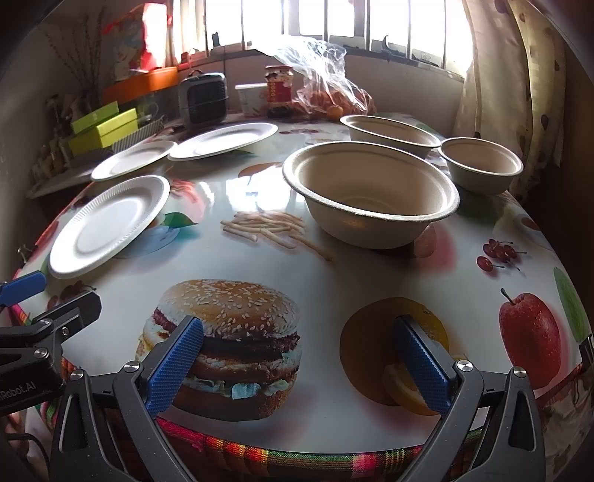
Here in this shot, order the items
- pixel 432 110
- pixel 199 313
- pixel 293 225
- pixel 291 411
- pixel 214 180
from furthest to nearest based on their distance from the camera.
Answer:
pixel 432 110, pixel 214 180, pixel 293 225, pixel 199 313, pixel 291 411

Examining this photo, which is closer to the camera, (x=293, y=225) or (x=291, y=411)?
(x=291, y=411)

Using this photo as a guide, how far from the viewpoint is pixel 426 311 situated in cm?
11.9

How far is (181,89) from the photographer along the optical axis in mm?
362

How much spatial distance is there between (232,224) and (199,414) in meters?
0.14

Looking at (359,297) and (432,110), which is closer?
(359,297)

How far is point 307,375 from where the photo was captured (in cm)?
9.8

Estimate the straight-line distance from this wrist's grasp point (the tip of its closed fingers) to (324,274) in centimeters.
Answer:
3.1

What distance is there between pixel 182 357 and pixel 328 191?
168 millimetres

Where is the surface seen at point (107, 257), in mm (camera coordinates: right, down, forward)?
(-154, 4, 140)

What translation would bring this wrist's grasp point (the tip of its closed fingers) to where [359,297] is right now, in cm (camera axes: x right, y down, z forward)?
(3.6, -1.0, 0.1)

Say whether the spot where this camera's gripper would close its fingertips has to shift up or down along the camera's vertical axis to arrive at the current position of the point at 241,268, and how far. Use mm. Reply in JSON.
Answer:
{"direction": "up", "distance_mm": 26}

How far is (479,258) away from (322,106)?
46.3cm

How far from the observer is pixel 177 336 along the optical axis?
8.6cm

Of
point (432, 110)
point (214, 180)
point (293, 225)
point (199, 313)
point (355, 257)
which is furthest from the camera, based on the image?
point (432, 110)

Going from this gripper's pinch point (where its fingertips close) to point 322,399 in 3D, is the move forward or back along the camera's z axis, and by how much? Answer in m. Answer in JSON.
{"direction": "back", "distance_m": 0.040}

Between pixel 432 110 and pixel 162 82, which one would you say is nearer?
pixel 162 82

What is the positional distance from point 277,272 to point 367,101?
564 mm

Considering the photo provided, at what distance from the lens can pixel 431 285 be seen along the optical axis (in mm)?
133

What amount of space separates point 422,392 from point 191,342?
0.10m

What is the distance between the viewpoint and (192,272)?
0.14 m

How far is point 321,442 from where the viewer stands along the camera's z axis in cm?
7.4

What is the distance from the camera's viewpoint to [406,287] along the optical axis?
13.3 cm

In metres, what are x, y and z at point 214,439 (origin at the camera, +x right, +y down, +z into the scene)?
(-0.037, 0.085, 0.073)

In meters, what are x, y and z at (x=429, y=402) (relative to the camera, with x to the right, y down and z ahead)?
(0.051, 0.057, 0.062)

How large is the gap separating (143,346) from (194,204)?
0.14m

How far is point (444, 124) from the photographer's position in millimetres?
594
